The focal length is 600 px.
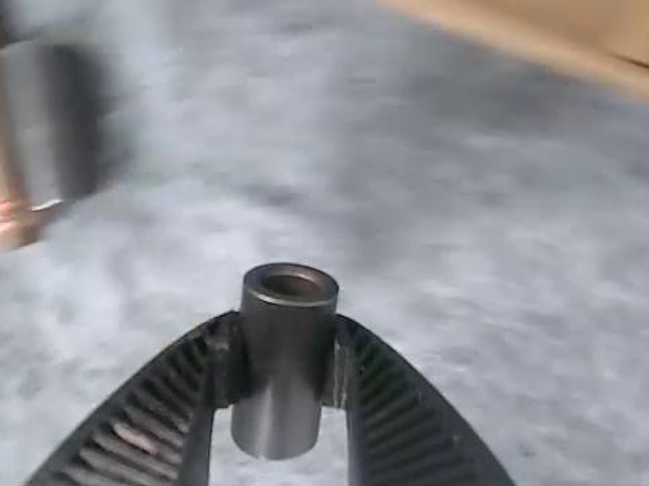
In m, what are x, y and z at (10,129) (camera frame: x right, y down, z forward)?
(-0.072, -0.026, 0.139)

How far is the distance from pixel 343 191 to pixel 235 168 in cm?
2.7

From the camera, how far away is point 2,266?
16.1 cm

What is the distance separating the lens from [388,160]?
0.15 m

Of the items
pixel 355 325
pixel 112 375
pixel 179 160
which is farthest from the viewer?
pixel 112 375

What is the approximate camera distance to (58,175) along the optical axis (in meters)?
0.15

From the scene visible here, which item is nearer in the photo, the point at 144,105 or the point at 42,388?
the point at 144,105

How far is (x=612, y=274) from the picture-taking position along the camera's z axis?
159 millimetres

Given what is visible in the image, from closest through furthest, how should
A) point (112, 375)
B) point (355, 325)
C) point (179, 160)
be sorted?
1. point (355, 325)
2. point (179, 160)
3. point (112, 375)

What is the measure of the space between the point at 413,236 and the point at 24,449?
0.13 m

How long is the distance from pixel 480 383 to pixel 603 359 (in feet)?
0.11

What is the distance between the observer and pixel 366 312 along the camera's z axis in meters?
0.16

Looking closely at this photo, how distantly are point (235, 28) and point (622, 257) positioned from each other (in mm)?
112

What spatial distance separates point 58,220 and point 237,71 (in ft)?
0.20

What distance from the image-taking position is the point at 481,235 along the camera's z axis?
0.511ft

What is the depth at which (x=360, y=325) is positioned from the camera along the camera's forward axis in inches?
4.98

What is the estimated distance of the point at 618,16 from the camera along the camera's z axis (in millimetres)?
134

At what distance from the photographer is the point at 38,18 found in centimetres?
13.9

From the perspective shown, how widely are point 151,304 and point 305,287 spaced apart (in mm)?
56

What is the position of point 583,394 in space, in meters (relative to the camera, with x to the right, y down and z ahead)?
(0.073, 0.042, 0.171)

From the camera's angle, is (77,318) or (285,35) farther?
(77,318)

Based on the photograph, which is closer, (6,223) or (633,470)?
(6,223)

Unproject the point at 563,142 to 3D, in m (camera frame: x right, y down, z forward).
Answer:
(0.058, -0.024, 0.147)
